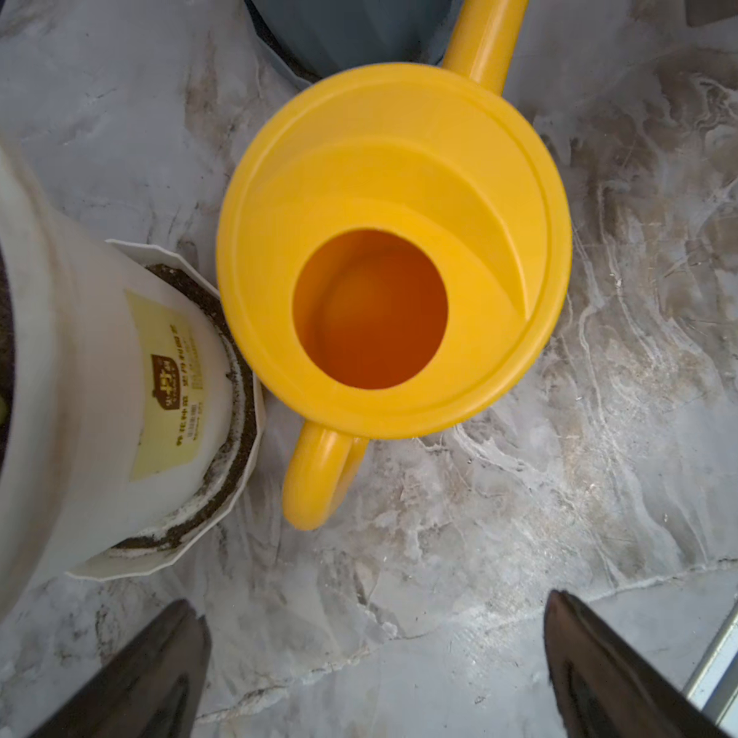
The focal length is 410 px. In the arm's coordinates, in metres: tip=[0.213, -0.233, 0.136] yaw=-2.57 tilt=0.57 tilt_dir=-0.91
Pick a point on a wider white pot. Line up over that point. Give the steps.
Wider white pot: at (36, 321)
Spot straight below the gripper: (389, 509)
Offset right in the picture ≈ -0.071 m
Offset up in the picture ≈ 0.063 m
Picture right, in the arm's axes = (cos(yaw), sin(yaw)) = (cos(-2.57), sin(-2.57)) = (-0.841, -0.541)
Picture up, in the arm's axes = (-sin(yaw), cos(yaw)) = (0.541, -0.841)
Move = offset right * picture right + offset up * picture up = -0.071 * (-0.841, -0.541) + 0.063 * (0.541, -0.841) = (0.094, -0.015) m
Target = tip + move = (0.213, -0.233) + (0.094, -0.015) = (0.307, -0.248) m
Length of the move = sqrt(0.094^2 + (-0.015)^2) = 0.095 m
Lined up already (within 0.02 m)? 0.095 >= 0.02, so no
